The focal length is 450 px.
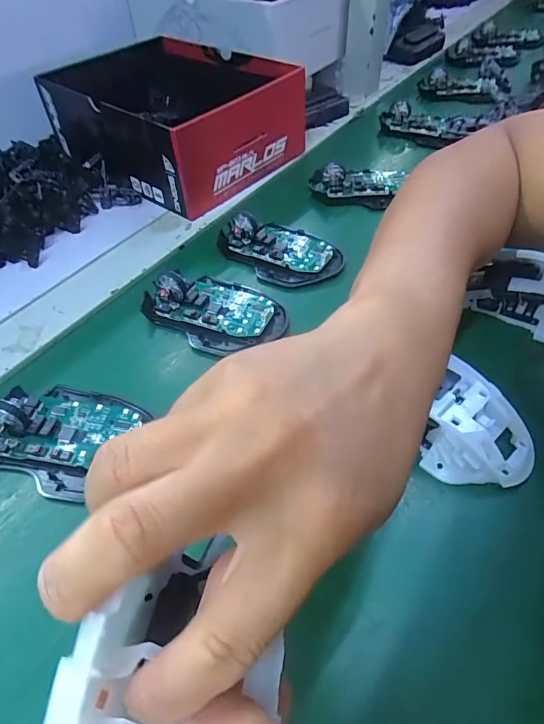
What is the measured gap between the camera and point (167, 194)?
1.496 feet

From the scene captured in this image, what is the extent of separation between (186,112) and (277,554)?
2.039ft

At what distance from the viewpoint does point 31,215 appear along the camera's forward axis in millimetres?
437

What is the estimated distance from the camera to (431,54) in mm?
699

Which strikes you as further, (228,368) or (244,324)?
(244,324)

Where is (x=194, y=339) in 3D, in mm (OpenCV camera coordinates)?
(-60, -17, 350)

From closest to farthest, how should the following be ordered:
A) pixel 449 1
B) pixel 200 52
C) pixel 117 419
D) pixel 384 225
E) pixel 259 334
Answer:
pixel 384 225
pixel 117 419
pixel 259 334
pixel 200 52
pixel 449 1

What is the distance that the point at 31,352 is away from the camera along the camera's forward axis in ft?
1.150

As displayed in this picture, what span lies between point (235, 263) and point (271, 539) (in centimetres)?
32.6

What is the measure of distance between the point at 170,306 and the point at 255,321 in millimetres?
68

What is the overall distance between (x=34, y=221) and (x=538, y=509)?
1.556 feet

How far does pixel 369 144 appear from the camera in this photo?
557 millimetres

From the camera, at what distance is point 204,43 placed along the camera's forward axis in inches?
21.87

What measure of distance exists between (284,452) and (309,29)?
59.8cm

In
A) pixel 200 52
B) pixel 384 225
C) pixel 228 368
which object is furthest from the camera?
pixel 200 52

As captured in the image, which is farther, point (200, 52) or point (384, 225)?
point (200, 52)

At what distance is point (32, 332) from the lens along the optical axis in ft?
1.189

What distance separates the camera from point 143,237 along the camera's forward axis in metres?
0.444

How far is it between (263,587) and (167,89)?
26.41 inches

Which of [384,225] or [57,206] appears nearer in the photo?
[384,225]

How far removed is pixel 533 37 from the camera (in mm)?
733

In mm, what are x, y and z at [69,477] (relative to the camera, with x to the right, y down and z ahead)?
(-124, 71, 276)

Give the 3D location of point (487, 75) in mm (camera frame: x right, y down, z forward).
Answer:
(302, -402, 632)
